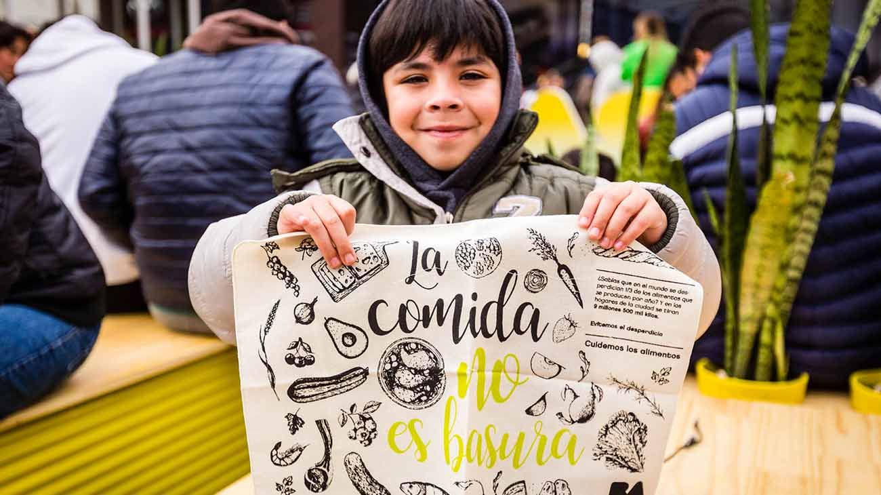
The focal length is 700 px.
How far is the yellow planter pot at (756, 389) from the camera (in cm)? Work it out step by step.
Edges: (695, 375), (806, 391)
True span ≈ 28.7 cm
Apparent span = √((806 - 695)² + (391 - 375)²) = 112 px
Depth = focal length · true span / apparent span = 700 · 28.7 / 112 = 179.4 cm
